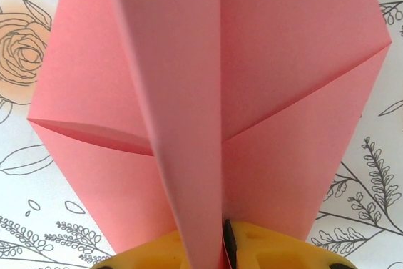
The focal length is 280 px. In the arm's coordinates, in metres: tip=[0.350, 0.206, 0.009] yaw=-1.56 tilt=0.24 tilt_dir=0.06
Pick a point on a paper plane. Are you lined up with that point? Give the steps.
Paper plane: pixel (272, 64)
Spot straight below the gripper: (219, 233)
Gap right in the image ≈ 0.016 m
Gap up in the image ≈ 0.055 m
Image right, in the arm's axes = (cos(yaw), sin(yaw)) = (cos(-1.56), sin(-1.56)) = (0.011, -1.000)
Image up, in the arm's axes = (-sin(yaw), cos(yaw)) = (1.000, 0.011)
Move = gap right * image right + gap up * image up = 0.016 * (0.011, -1.000) + 0.055 * (1.000, 0.011) = (0.055, -0.015) m
Goal = tip + move = (0.350, 0.206) + (0.055, -0.015) = (0.405, 0.191) m
Length of the move = sqrt(0.055^2 + (-0.015)^2) = 0.057 m
Lined up (within 0.02 m)? 0.057 >= 0.02, so no
